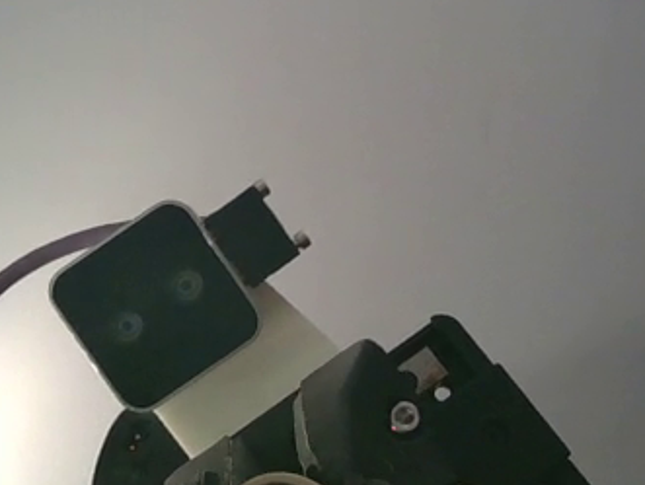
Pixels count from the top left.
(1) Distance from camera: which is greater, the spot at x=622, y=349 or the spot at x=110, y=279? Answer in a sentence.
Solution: Comparing the spot at x=110, y=279 and the spot at x=622, y=349, the more distant object is the spot at x=622, y=349.
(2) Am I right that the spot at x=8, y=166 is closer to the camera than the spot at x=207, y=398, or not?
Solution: Nope.
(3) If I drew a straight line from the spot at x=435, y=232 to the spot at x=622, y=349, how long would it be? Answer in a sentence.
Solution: The straight-line distance between the spot at x=435, y=232 and the spot at x=622, y=349 is 20.2 cm.
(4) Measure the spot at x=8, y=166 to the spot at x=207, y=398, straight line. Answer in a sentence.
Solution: The real-world distance between the spot at x=8, y=166 and the spot at x=207, y=398 is approximately 66.0 cm.
